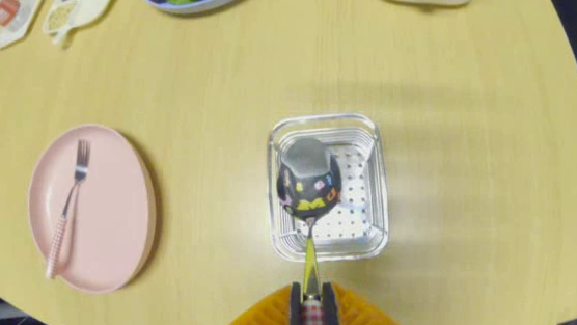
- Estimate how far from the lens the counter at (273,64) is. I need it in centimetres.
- 35.0 cm.
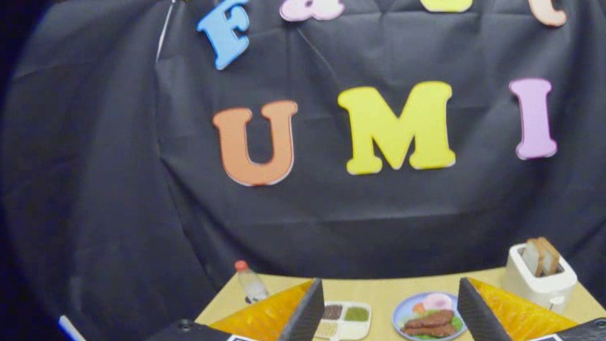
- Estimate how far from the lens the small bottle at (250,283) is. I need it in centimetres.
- 62.5 cm.
